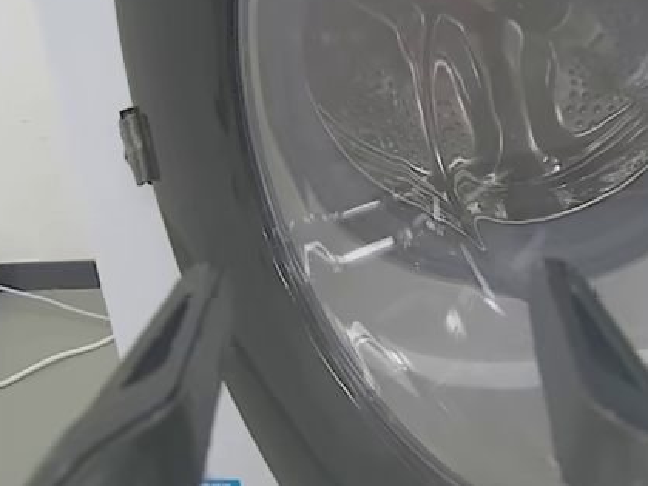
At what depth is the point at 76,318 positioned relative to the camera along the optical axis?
3.990 feet

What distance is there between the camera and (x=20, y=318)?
123.6 centimetres

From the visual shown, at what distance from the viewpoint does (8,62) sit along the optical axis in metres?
1.12

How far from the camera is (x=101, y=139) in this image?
1.653 ft
